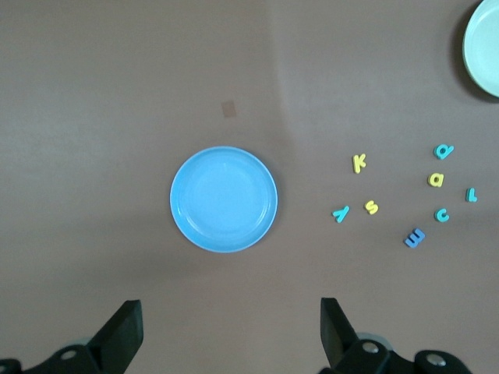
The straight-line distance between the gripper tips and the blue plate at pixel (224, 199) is 42 cm.
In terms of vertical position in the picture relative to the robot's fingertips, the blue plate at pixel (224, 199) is further up.
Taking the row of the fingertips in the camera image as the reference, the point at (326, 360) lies below it.
